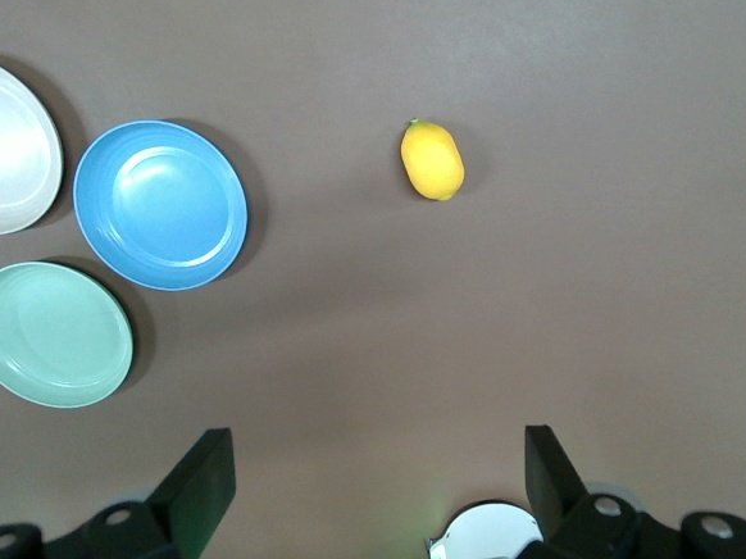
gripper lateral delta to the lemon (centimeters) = right by 3.2
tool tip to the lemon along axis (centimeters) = 34.9
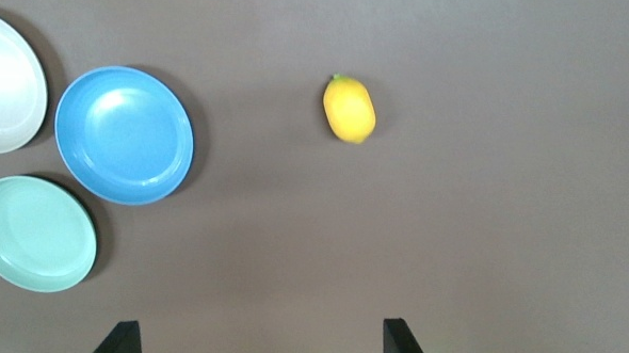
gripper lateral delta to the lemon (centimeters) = right by 8.3
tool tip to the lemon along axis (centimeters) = 34.6
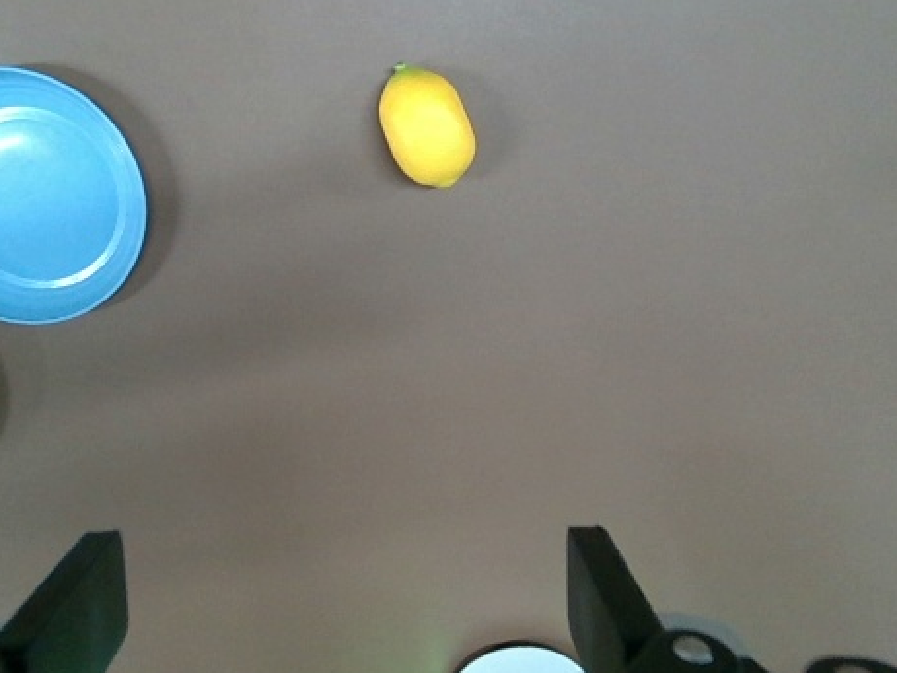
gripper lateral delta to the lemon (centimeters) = right by 3.2
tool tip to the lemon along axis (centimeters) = 35.0
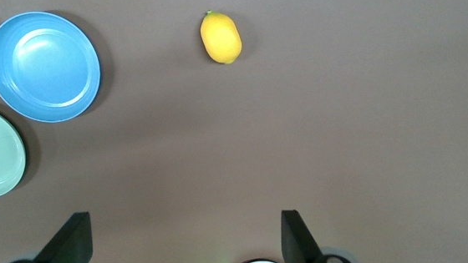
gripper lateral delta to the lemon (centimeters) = right by 3.2
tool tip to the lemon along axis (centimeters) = 34.9
